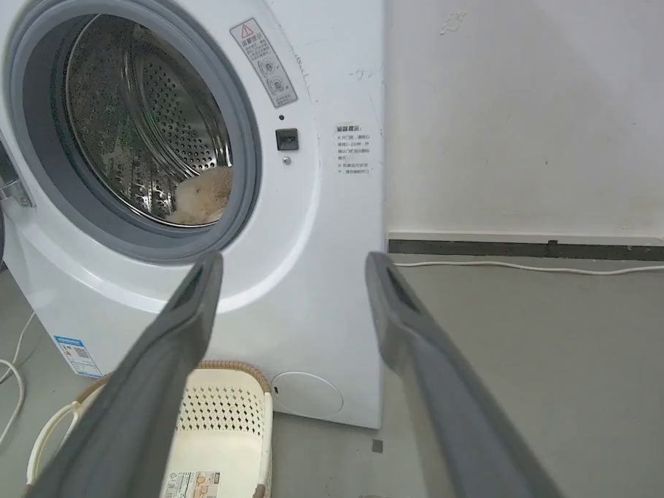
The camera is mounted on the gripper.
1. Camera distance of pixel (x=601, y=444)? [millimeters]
574 millimeters
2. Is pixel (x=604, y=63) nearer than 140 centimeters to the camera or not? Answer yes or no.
Yes
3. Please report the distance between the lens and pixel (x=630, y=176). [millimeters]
876 millimeters
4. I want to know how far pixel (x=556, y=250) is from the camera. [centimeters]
95.9 centimeters
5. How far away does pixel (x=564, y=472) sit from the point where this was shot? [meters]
0.541 meters
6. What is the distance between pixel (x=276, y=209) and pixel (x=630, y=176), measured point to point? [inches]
34.2 inches
